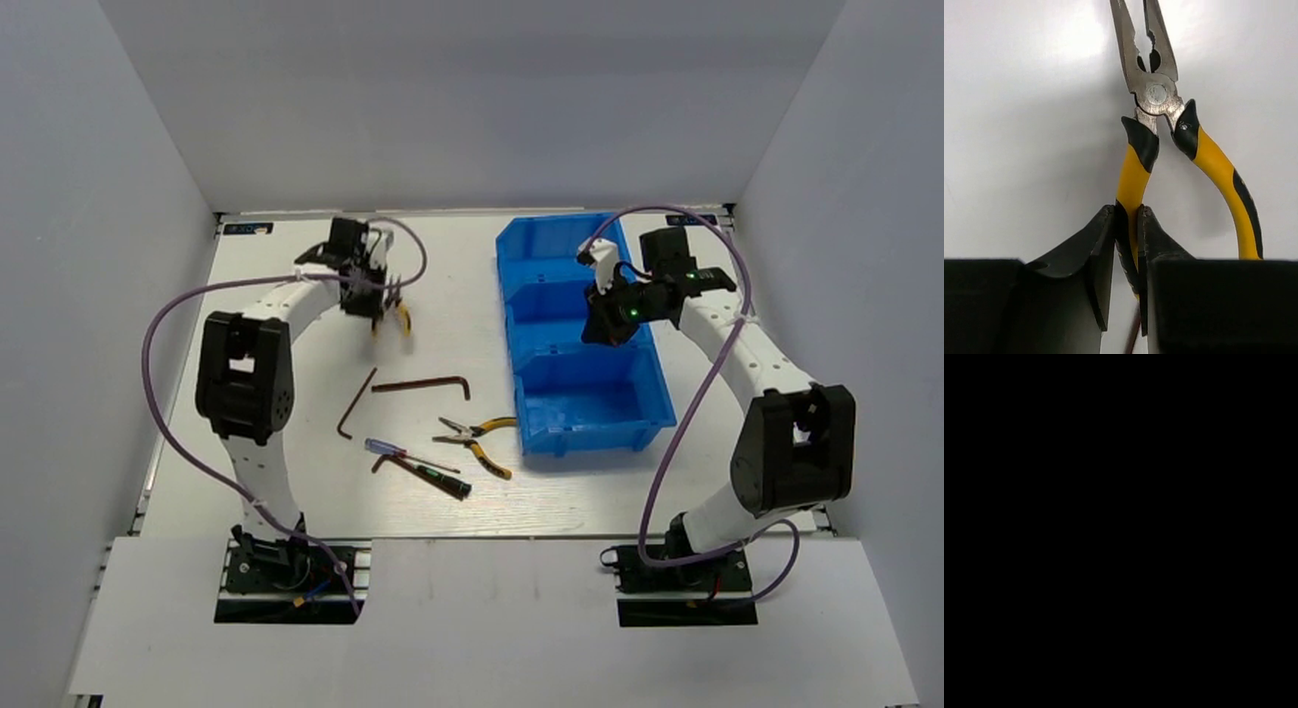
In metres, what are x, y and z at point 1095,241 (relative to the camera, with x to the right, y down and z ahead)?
(-0.008, 0.021, 0.096)

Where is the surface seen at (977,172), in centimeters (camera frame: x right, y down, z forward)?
(-8.8, -0.3, 18.3)

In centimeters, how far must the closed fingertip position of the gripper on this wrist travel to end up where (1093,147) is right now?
5.0

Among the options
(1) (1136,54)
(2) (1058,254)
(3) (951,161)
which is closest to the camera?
(2) (1058,254)

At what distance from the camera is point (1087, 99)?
168mm

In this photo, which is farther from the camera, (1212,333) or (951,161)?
(951,161)

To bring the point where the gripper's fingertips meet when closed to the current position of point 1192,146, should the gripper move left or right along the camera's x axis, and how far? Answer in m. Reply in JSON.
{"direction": "right", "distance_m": 0.027}

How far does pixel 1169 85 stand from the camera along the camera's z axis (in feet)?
0.39

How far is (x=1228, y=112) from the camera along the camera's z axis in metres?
0.17

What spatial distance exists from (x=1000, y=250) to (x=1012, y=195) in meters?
0.04

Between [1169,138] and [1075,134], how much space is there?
5.7 cm

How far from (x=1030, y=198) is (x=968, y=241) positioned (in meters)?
0.06

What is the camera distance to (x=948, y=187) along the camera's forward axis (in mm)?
186

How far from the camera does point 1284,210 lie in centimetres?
19.4

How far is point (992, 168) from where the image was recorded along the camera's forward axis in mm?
182

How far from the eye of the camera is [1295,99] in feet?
0.55

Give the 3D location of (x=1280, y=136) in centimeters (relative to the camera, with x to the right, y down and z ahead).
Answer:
(10.1, -2.6, 17.6)

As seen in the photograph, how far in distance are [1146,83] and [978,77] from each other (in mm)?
101

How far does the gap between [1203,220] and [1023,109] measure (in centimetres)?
13.5

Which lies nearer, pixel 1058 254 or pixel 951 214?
pixel 1058 254

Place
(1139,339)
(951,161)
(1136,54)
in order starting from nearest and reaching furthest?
(1136,54), (951,161), (1139,339)

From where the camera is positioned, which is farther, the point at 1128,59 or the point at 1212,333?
the point at 1128,59

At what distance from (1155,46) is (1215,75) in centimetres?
6.1

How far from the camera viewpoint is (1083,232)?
0.348 feet

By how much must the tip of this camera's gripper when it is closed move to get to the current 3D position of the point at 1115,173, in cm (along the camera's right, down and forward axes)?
(-0.7, -2.0, 3.4)

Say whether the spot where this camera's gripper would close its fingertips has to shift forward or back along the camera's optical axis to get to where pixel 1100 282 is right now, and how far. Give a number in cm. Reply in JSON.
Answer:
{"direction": "back", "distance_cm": 5.9}

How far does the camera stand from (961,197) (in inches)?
7.42
